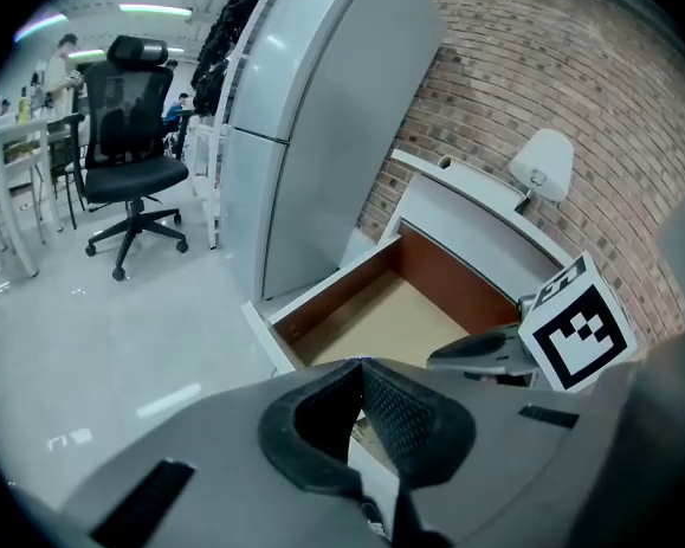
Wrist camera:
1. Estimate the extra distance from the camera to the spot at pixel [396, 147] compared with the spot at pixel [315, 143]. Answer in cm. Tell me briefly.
Estimated 26.2 cm.
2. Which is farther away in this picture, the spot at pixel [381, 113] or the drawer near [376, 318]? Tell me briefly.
I think the spot at pixel [381, 113].
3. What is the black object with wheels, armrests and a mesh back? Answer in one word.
Chair
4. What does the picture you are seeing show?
A gripper is in front of an open, wood-coloured drawer in a white cabinet, with a refrigerator, a lamp, an office chair and a few people in the room around it.
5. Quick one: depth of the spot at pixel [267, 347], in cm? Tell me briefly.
Close to 15.5 cm.
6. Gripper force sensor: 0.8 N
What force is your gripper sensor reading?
0.8 N
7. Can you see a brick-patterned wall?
Yes, there is a brick-patterned wall on the right.
